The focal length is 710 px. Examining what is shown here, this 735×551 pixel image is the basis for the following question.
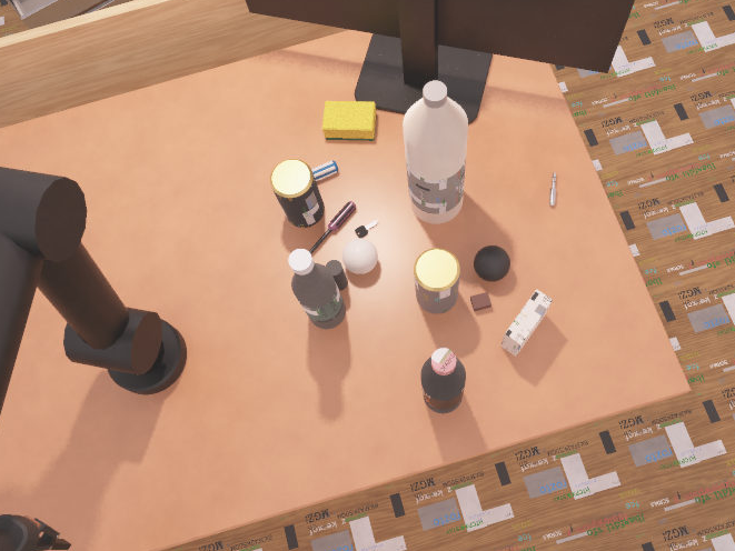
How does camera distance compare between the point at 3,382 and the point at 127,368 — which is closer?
the point at 3,382

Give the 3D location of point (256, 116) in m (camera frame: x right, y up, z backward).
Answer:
(-0.196, 0.281, -1.253)

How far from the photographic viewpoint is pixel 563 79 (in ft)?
7.234

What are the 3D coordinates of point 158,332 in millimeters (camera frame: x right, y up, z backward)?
(-300, -82, -1021)

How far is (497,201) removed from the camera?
45.46 inches

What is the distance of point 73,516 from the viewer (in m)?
1.053

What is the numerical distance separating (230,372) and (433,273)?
0.358 metres

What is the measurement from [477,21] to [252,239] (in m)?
0.494

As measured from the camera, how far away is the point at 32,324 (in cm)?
116.1

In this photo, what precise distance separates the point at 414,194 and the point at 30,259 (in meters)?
0.558

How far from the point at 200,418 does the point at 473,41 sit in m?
0.726

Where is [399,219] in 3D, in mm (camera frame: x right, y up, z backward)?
(53, 92, -1161)

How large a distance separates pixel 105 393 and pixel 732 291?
164.6 centimetres

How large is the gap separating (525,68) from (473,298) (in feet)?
1.442

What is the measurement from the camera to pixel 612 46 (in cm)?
104.3

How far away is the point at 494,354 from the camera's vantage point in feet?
3.514

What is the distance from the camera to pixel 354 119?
119.0 centimetres

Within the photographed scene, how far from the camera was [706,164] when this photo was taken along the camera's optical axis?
206.3cm

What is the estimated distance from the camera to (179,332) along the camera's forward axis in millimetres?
1122

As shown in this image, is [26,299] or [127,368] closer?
[26,299]
